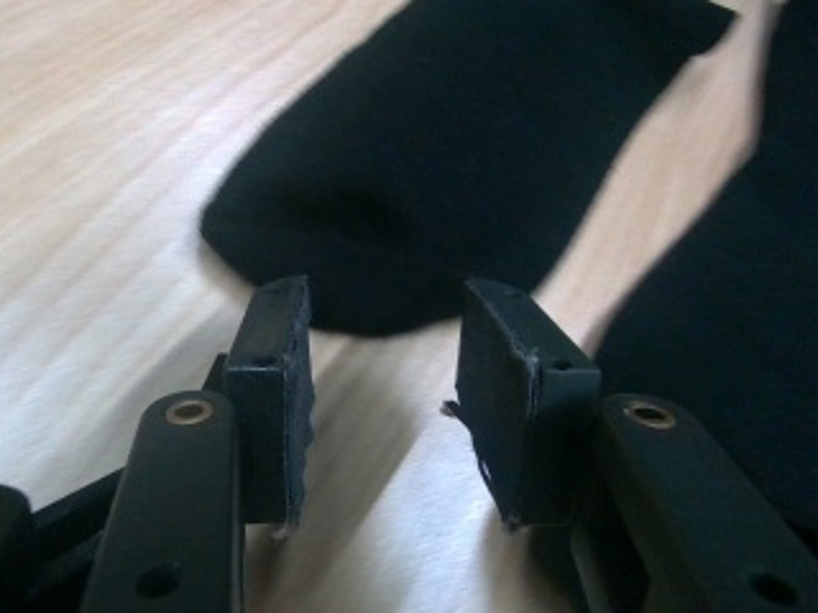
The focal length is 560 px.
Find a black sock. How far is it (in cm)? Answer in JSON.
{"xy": [412, 185], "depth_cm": 14.2}
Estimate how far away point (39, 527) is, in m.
0.063
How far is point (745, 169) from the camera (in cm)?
17.4
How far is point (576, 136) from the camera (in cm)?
16.4
